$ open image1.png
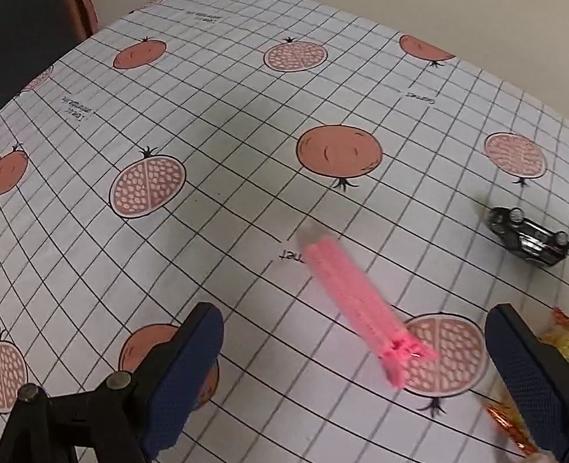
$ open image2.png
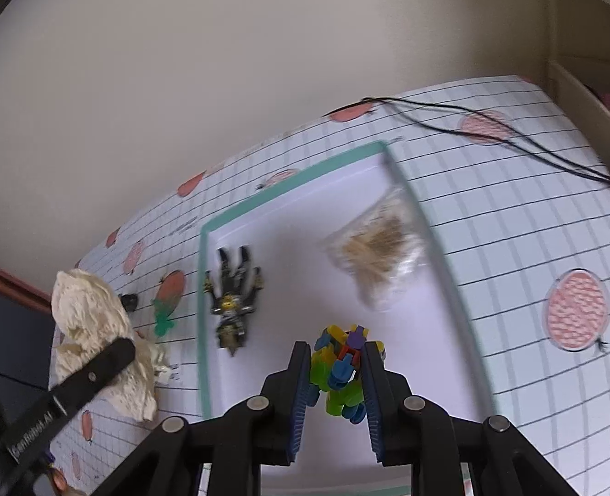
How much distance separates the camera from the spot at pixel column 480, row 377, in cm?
15
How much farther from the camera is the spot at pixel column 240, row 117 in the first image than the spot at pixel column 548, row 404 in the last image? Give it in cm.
20
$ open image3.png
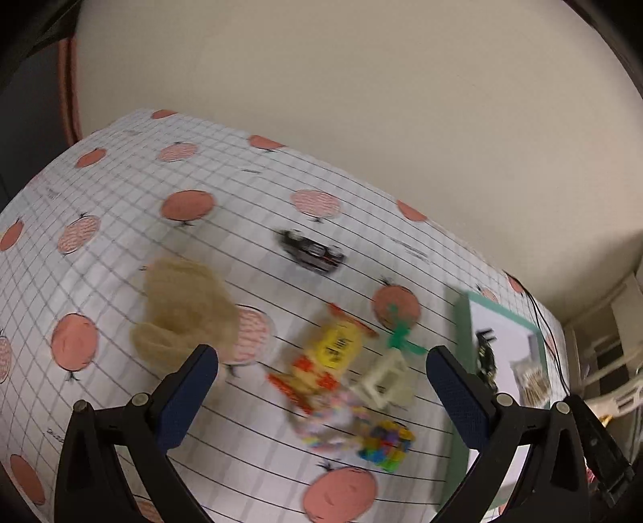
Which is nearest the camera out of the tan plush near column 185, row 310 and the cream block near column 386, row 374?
tan plush
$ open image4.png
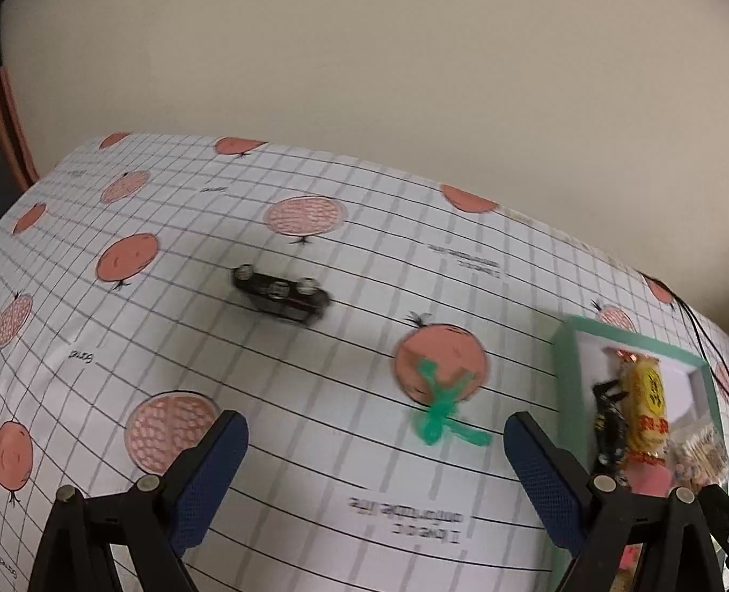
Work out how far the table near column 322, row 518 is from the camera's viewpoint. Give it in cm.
15
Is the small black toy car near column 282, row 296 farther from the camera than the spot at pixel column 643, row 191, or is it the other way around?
spot at pixel column 643, row 191
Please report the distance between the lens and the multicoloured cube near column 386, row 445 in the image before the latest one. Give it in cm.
16
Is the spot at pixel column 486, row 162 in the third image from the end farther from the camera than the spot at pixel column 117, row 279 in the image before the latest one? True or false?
true
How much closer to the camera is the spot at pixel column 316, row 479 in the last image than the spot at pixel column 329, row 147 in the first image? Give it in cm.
13
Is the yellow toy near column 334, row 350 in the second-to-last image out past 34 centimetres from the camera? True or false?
false
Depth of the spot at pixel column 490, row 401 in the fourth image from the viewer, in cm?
20
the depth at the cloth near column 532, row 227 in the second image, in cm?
18
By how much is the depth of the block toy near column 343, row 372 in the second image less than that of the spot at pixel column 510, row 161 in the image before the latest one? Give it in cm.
21
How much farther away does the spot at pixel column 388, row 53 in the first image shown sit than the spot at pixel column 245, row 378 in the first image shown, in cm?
15
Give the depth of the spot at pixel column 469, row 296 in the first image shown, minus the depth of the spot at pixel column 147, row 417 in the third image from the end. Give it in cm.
7
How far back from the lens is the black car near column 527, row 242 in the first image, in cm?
22
